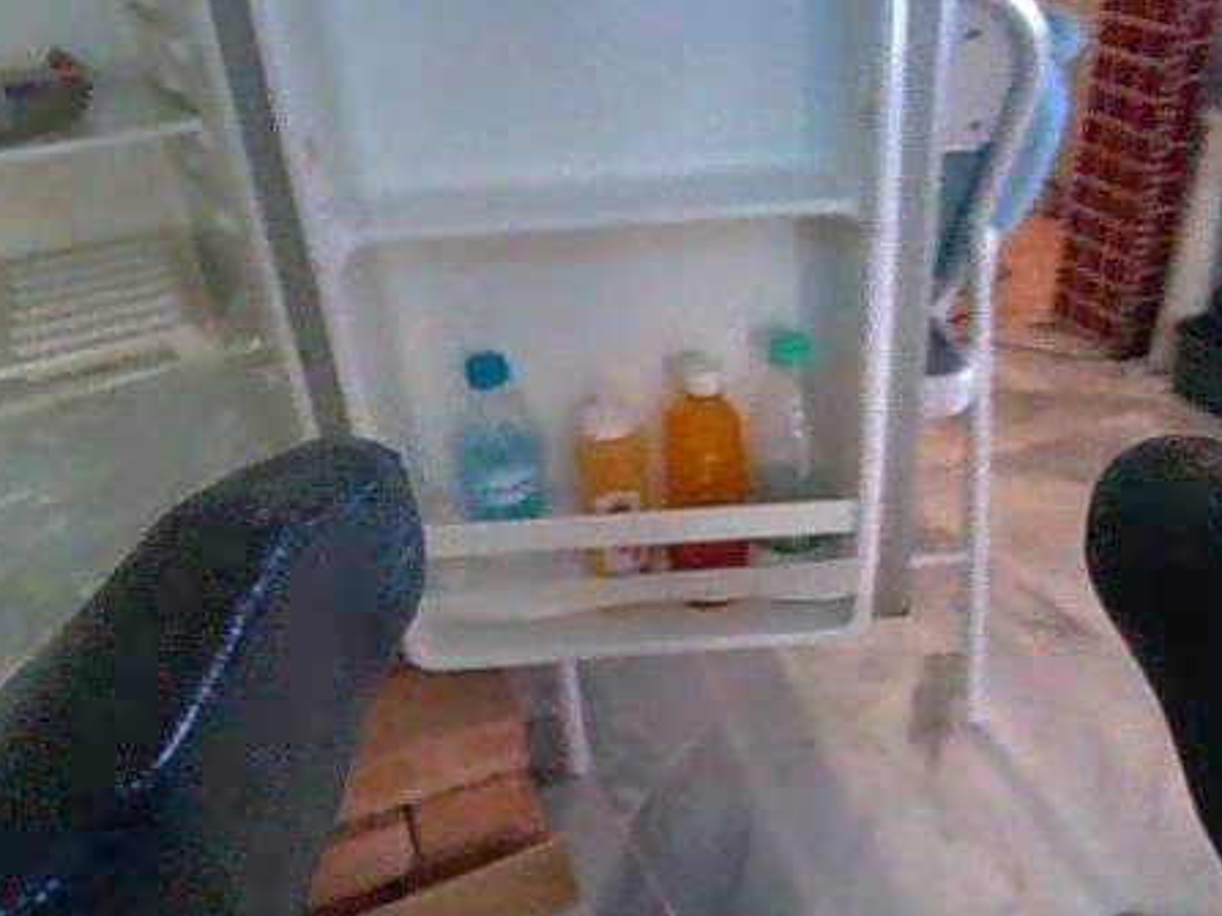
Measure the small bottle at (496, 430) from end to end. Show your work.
Physical size ≈ 11.9 cm
Edges: (489, 350), (504, 517)
Size in the image = sqrt((504 - 489)^2 + (517 - 350)^2) = 168 px
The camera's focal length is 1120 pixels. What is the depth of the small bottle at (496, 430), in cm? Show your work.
Depth = focal length * physical size / size in the image = 1120 * 11.9 / 168 = 79.3 cm
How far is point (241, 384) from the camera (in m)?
0.80
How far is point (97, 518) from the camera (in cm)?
85.7
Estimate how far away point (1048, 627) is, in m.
1.25
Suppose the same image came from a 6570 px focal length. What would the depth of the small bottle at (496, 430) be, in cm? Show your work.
Depth = focal length * physical size / size in the image = 6570 * 11.9 / 168 = 465.4 cm
